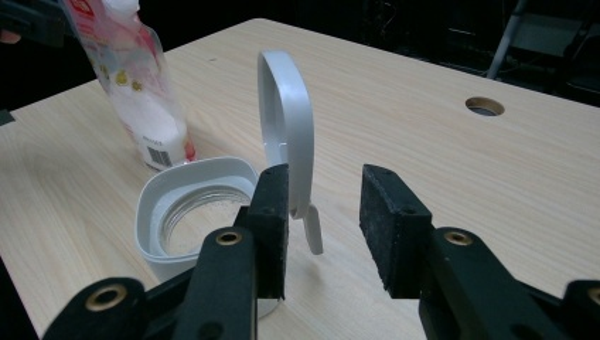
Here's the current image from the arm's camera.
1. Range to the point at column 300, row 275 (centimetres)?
25.6 centimetres.
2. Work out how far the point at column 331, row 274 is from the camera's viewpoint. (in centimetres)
25.5 centimetres.
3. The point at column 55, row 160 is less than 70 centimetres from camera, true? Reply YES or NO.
YES.
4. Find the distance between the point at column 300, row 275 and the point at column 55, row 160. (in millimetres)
341 millimetres.
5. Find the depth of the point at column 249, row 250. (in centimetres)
6.4 centimetres.
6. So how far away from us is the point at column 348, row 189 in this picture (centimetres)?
32.3 centimetres.
